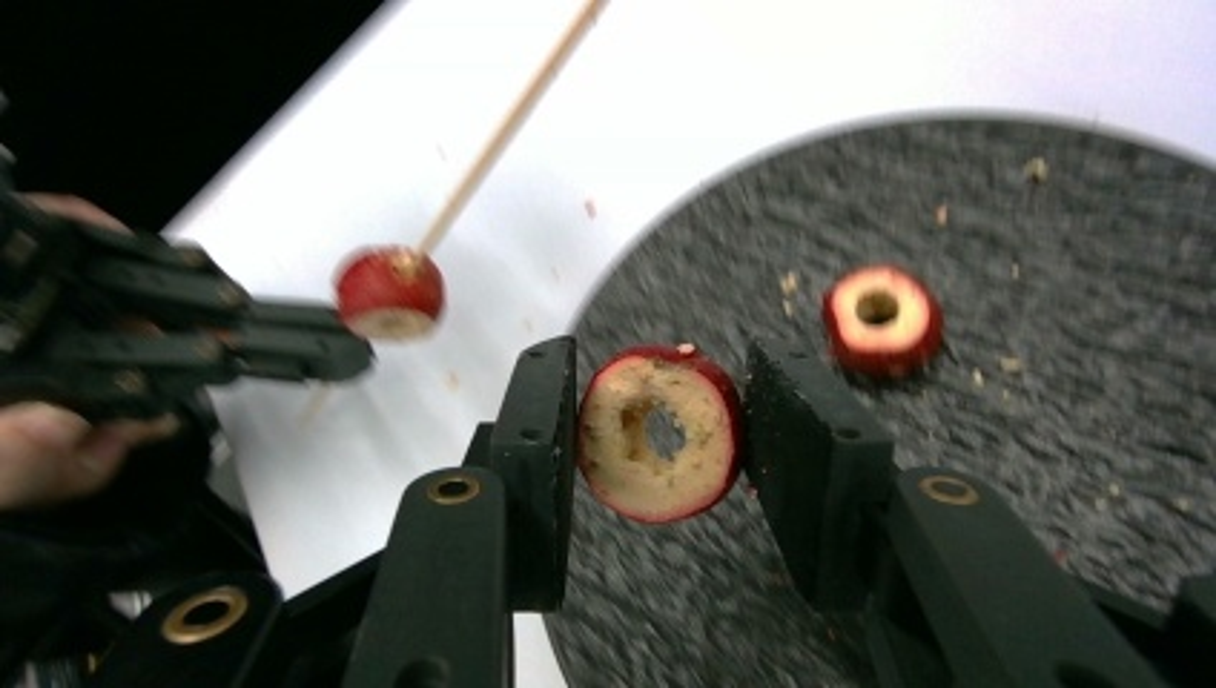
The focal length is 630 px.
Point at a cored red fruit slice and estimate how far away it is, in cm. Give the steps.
Position in the image: (632, 474)
Opposite edges: (659, 348), (659, 523)
Size in the image = 523 - 348 = 175 px
Actual size ≈ 2.9 cm
Distance from the camera = focal length × actual size / size in the image = 630 × 2.9 / 175 = 10.4 cm
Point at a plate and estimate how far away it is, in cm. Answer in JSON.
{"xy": [1056, 454], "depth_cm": 15.2}
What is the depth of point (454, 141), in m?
0.324
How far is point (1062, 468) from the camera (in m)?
0.150
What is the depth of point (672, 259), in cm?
21.2
